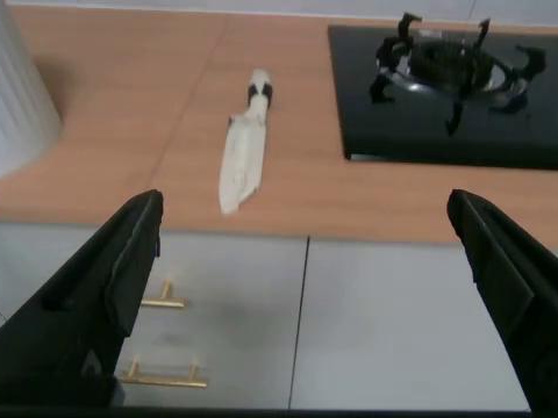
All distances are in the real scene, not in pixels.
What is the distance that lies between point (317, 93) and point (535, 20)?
58.2 centimetres

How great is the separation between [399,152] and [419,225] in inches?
3.50

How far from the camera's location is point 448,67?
491mm

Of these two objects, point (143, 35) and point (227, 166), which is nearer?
point (227, 166)

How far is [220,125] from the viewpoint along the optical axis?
387mm

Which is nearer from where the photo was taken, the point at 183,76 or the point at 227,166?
the point at 227,166

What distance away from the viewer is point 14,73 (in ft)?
1.144

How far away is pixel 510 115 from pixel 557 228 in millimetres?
160

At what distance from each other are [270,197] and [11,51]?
273mm

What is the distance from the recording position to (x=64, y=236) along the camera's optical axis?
0.390 meters

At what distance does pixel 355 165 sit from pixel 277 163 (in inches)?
2.94

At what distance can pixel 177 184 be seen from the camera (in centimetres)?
33.9

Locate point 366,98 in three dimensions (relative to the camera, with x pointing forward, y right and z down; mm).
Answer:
(434, 100, -127)

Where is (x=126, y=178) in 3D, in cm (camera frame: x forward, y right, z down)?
(34.7, -14.0, -2.8)

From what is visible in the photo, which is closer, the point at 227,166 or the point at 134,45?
the point at 227,166

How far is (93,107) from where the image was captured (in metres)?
0.407

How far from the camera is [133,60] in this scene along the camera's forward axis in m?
0.476

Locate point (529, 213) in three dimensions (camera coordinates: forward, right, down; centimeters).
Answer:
(34.1, 22.6, 0.4)

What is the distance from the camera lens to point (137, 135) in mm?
376

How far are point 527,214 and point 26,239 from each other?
0.497 m

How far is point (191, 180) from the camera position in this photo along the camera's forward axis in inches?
13.43
